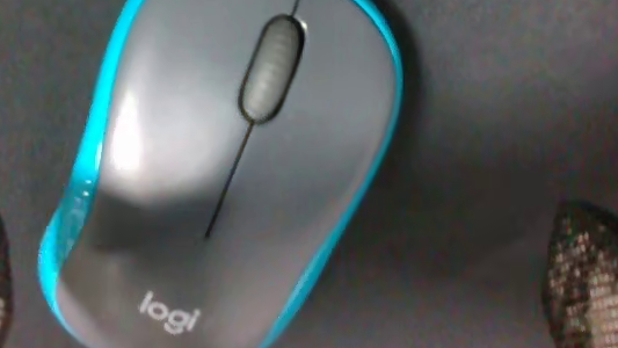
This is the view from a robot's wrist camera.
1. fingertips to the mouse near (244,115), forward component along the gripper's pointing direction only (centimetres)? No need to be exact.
Around 2 centimetres.
